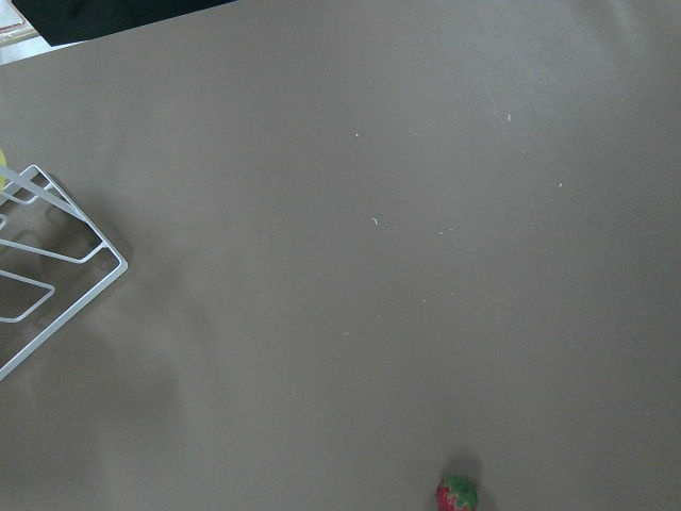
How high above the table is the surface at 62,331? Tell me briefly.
Its height is 0.000 m.
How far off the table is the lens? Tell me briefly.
It's 0.433 m up.
